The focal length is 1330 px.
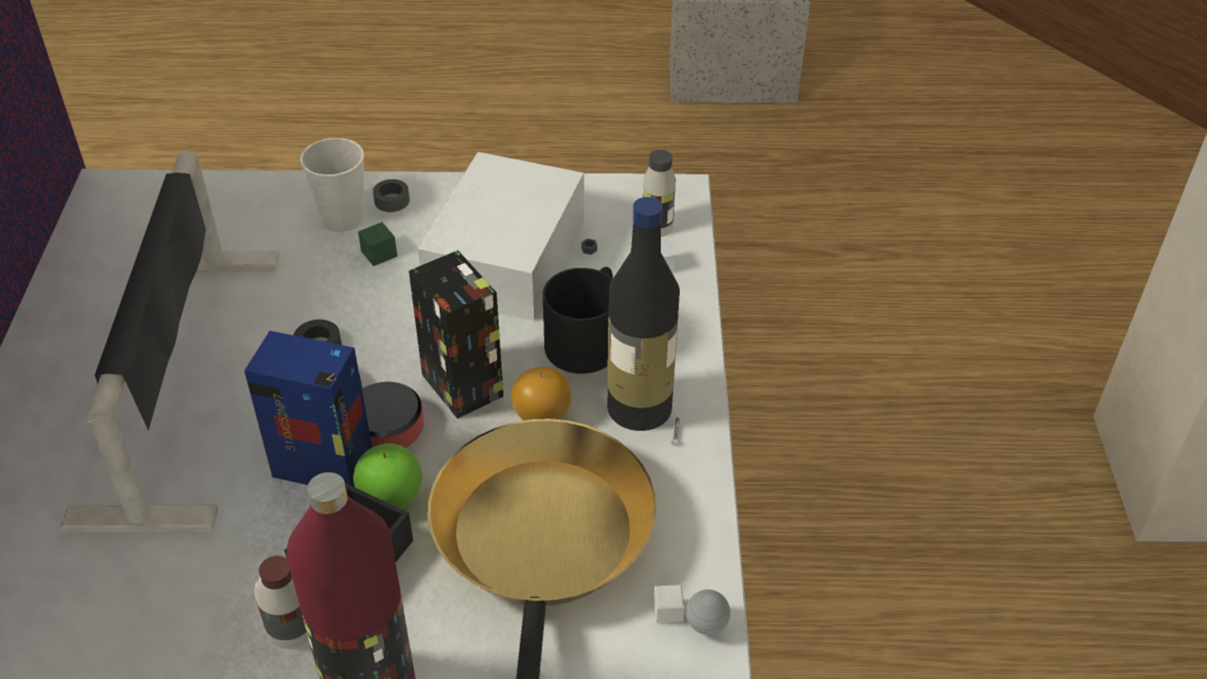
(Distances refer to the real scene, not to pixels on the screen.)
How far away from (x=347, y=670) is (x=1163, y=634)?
70.44 inches

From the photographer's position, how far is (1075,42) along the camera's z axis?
12.330ft

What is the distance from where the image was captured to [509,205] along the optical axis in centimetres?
169.1

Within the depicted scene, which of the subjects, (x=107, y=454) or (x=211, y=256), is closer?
(x=107, y=454)

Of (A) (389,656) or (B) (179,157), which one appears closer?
(A) (389,656)

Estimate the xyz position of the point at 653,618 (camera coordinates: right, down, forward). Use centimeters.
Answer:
(5.1, 28.3, 135.1)

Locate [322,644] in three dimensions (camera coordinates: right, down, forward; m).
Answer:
(-0.247, 0.268, 1.167)

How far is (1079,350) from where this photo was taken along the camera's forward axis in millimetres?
2957

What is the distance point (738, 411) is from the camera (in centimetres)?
281.9

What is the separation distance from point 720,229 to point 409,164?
2.699ft

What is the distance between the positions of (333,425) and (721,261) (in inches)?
74.18

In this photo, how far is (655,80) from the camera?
12.114 ft

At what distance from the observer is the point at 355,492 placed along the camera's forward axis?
4.598ft

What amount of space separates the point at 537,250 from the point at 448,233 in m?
0.116

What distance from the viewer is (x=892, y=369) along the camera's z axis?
2.911 metres

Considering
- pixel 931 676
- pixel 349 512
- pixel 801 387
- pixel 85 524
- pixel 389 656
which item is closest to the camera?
pixel 349 512

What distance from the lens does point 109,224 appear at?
178.2 cm
